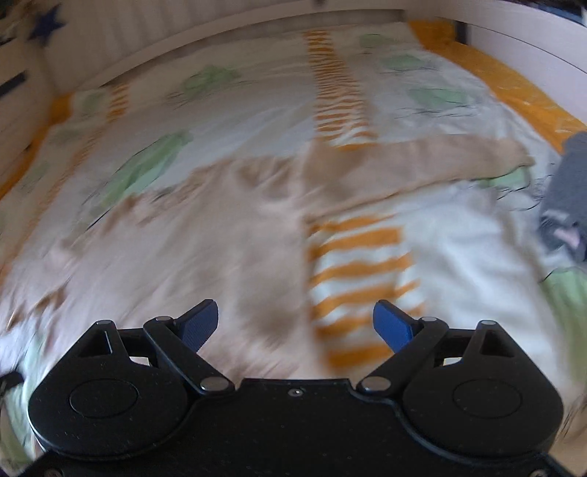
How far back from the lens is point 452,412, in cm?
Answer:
From the viewpoint of this photo, point 452,412 is 4.2 cm away.
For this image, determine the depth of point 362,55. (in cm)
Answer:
Point 362,55 appears at a camera distance of 70.9 cm.
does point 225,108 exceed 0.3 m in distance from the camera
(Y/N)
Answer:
Y
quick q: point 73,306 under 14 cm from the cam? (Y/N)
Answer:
N
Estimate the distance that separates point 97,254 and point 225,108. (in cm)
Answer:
The actual distance between point 97,254 and point 225,108 is close to 42.9 cm.
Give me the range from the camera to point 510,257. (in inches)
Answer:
The estimated depth of point 510,257 from the camera is 7.4 in.
